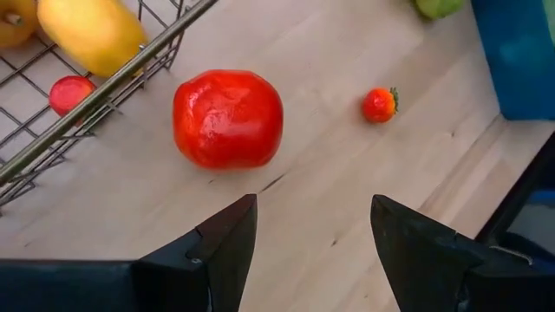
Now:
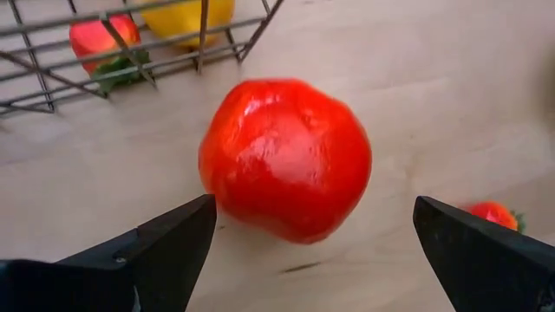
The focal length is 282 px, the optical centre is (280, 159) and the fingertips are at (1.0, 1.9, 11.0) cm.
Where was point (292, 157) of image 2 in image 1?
[230, 120]
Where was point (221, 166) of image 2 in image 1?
[193, 143]
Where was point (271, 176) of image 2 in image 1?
[223, 135]
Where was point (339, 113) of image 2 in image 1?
[247, 80]
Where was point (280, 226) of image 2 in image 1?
[244, 161]
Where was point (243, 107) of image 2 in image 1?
[188, 103]
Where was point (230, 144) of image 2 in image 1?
[191, 128]
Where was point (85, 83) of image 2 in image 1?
[76, 133]
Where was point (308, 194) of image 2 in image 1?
[248, 136]
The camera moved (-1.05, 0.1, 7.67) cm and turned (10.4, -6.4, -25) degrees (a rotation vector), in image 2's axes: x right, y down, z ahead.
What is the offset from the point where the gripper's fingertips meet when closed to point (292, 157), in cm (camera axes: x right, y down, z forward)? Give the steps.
In image 1: (230, 120)
Lens distortion: small
Corrected for the turn = (230, 120) rotated by (-10.4, 6.4, 25) degrees = (271, 160)
Disparity in x = 271 - 292 = -21 px
Pixels from centre = 271 - 280 = -9 px
Depth = (focal length * move right - pixels from centre * move ahead) / disparity = (282 * (-1.05) - (-9) * 7.67) / (-21) = (-296.1 - (-69.03)) / (-21) = -227.07 / (-21) = 10.8 cm
Right of the camera = (x - centre x) * depth / focal length = (292 - 280) * 10.8 / 282 = 0.5 cm
Down from the camera = (y - centre y) * depth / focal length = (157 - 159) * 10.8 / 282 = -0.1 cm
Offset = (right, down, depth) - fingertips = (0.5, -0.1, 10.8) - (1.0, 1.9, 11.0) = (-0.5, -2.0, -0.2) cm
Between the fingers? no
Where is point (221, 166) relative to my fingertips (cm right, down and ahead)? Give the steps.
In image 1: (193, 143)
Lens distortion: small
Corrected for the turn = (193, 143) rotated by (-10.4, 6.4, 25) degrees = (229, 165)
Disparity in x = 229 - 221 = 8 px, too small to triangulate
Depth by eye: about 11.2 cm
Right of the camera = (x - centre x) * depth / focal length = (221 - 280) * 11.2 / 282 = -2.3 cm
Down from the camera = (y - centre y) * depth / focal length = (166 - 159) * 11.2 / 282 = 0.3 cm
Offset = (right, down, depth) - fingertips = (-2.3, 0.3, 11.2) - (1.0, 1.9, 11.0) = (-3.3, -1.6, 0.2) cm
Between the fingers? maybe
